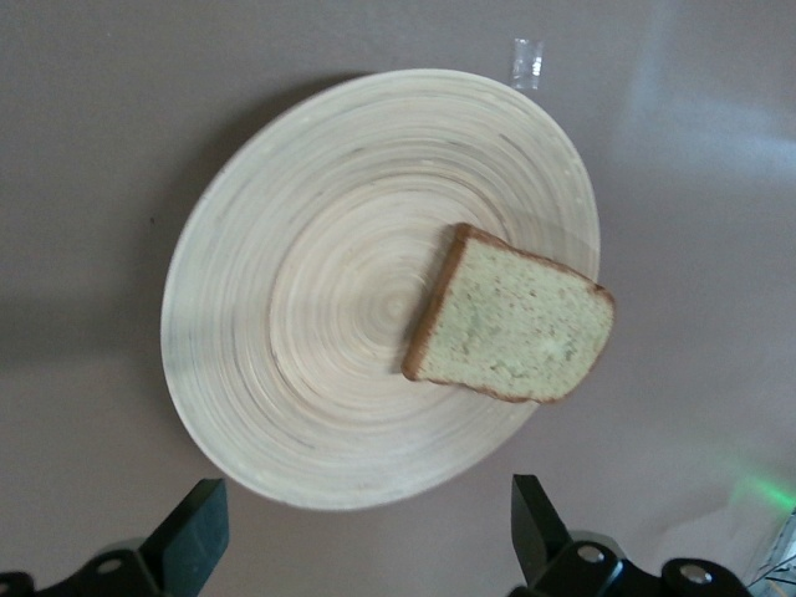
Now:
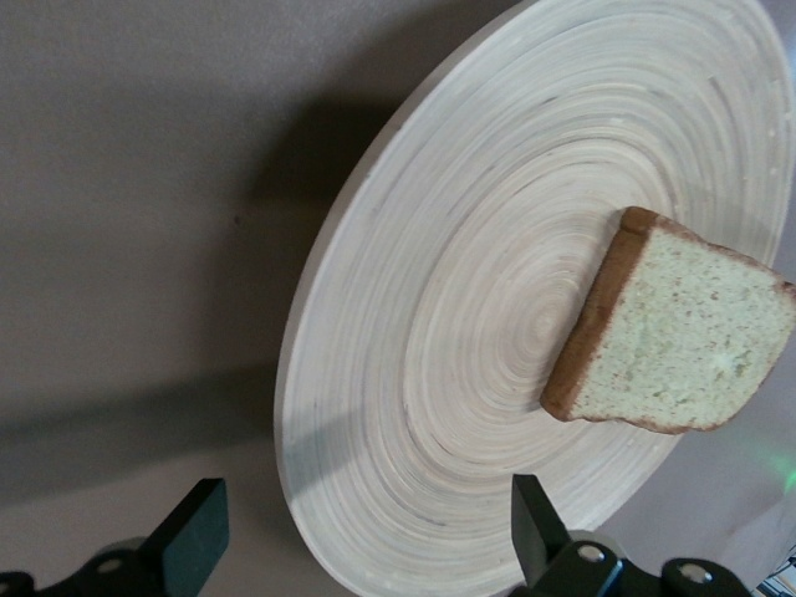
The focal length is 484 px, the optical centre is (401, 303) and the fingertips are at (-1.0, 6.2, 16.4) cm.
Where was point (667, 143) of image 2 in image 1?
[481, 177]
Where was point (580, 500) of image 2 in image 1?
[444, 451]
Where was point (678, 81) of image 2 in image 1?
[472, 136]
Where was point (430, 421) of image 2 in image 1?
[298, 366]
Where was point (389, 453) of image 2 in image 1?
[261, 384]
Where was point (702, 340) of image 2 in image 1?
[527, 327]
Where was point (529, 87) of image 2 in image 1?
[333, 144]
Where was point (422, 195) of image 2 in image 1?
[260, 209]
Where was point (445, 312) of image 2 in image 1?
[302, 289]
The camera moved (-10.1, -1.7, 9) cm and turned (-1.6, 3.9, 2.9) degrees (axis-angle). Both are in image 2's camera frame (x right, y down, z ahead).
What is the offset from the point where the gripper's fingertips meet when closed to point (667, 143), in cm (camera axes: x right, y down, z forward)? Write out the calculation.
In image 1: (481, 177)
Lens distortion: small
Corrected for the turn = (481, 177) rotated by (1.6, -3.9, -2.9) degrees = (441, 161)
Disparity in x = 441 - 667 = -226 px
Pixels from centre = 441 - 401 = 40 px
Depth = (focal length * move right - pixels from centre * move ahead) / disparity = (484 * (-10.1) - 40 * 9) / (-226) = (-4888.4 - 360) / (-226) = -5248.4 / (-226) = 23.2 cm
Right of the camera ~ 12.9 cm
Down from the camera ~ -7.8 cm
Offset = (right, down, depth) - fingertips = (12.9, -7.8, 23.2) - (-1.0, 6.2, 16.4) = (13.9, -14.0, 6.8) cm
Between the fingers? no
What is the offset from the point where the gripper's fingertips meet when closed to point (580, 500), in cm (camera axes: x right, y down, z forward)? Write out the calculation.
In image 1: (444, 451)
Lens distortion: small
Corrected for the turn = (444, 451) rotated by (1.6, -3.9, -2.9) degrees = (418, 434)
Disparity in x = 418 - 580 = -162 px
Pixels from centre = 418 - 401 = 17 px
Depth = (focal length * move right - pixels from centre * move ahead) / disparity = (484 * (-10.1) - 17 * 9) / (-162) = (-4888.4 - 153) / (-162) = -5041.4 / (-162) = 31.1 cm
Right of the camera ~ 11.6 cm
Down from the camera ~ 12.8 cm
Offset = (right, down, depth) - fingertips = (11.6, 12.8, 31.1) - (-1.0, 6.2, 16.4) = (12.6, 6.6, 14.7) cm
Between the fingers? no
